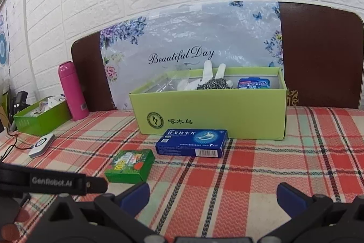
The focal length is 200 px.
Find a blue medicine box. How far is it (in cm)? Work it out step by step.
Position in the image: (193, 142)
Endpoints: (157, 141), (225, 144)
Size in the image = √((225 − 157)² + (144 − 141)²) = 68 px
True size ≈ 11.1 cm
Distance = focal length × true size / size in the image = 200 × 11.1 / 68 = 32.6 cm
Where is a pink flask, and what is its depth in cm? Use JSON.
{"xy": [74, 90], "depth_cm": 50.9}
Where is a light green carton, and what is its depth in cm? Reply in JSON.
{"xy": [212, 115], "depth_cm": 32.4}
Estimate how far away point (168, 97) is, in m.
0.325
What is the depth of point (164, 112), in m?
0.343
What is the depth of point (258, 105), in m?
0.294
